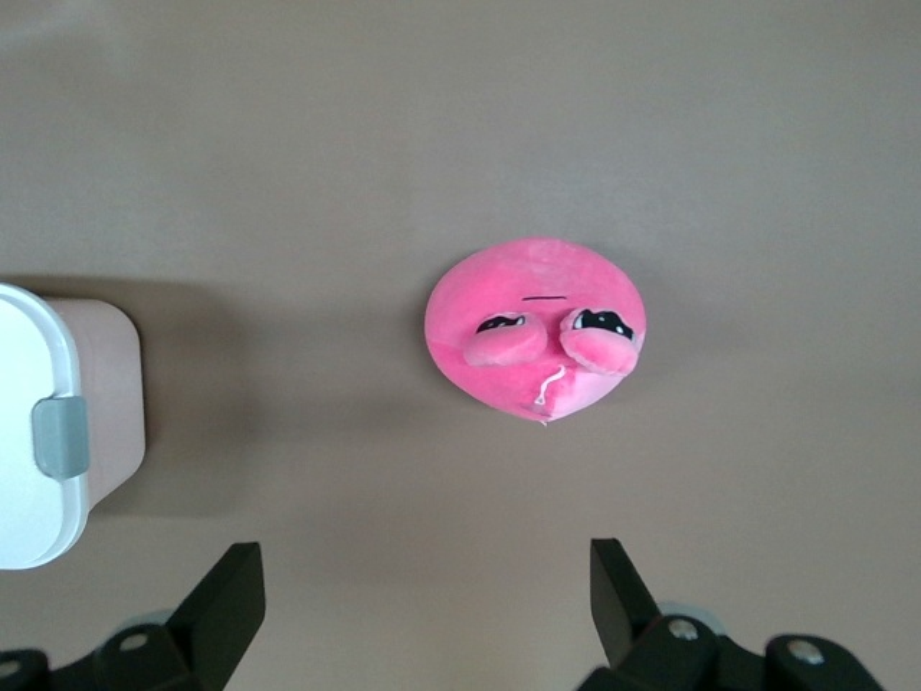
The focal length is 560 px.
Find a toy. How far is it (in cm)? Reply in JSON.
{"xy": [536, 331], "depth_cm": 38.4}
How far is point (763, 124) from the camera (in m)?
0.519
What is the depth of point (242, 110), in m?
0.536
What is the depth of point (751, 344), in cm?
55.4
